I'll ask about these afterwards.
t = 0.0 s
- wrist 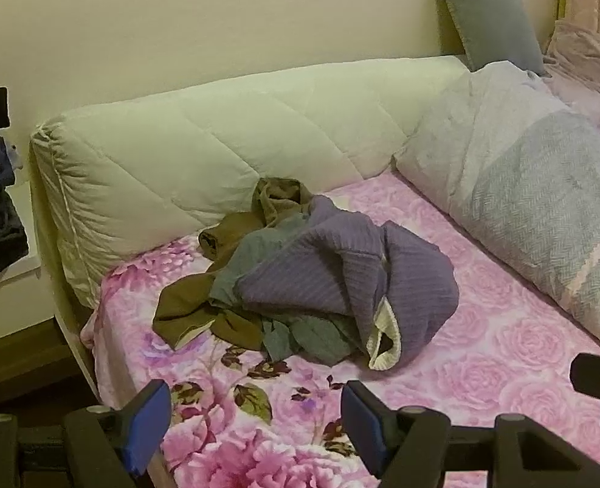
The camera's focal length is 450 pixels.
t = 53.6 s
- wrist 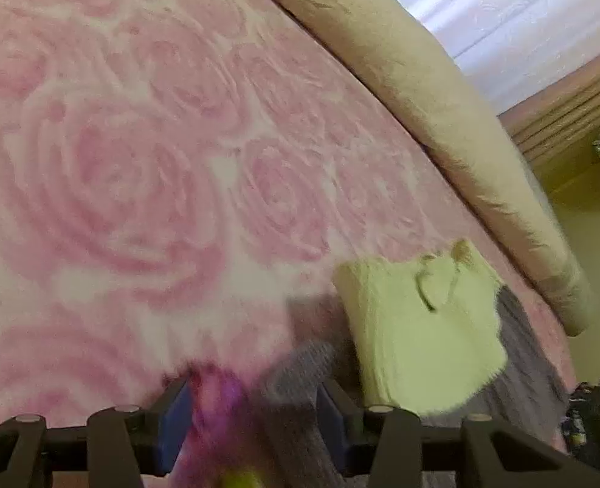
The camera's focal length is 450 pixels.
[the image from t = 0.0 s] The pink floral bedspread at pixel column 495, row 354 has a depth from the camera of 717mm.
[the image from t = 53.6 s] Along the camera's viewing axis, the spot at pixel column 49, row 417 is 122mm out.
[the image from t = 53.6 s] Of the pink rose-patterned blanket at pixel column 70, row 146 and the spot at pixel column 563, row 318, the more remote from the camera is the spot at pixel column 563, row 318.
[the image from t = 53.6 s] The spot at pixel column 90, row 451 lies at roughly 75mm from the camera.
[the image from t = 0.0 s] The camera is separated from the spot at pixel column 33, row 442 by 78mm.
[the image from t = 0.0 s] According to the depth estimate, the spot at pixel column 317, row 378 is 673mm from the camera.
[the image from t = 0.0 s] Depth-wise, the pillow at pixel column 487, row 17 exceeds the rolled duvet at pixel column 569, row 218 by 456mm.
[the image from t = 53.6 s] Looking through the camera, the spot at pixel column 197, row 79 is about 311mm away.
